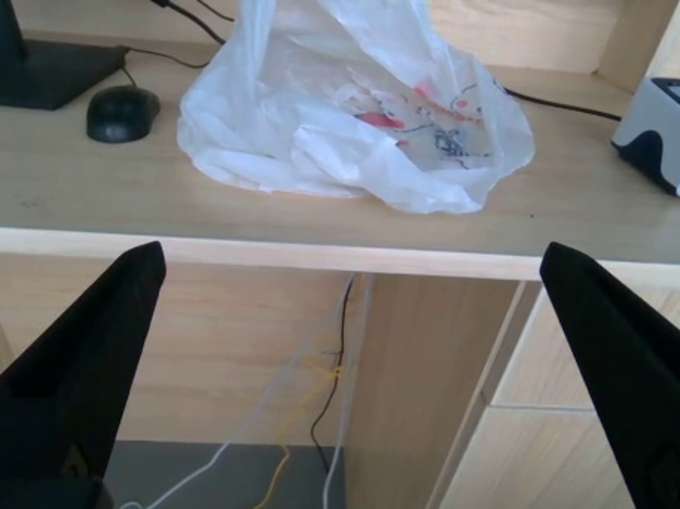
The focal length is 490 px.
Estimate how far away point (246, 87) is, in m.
0.365
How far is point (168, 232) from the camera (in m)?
0.311
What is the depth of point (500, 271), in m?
0.320
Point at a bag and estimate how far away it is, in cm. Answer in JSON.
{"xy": [280, 104], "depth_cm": 31.7}
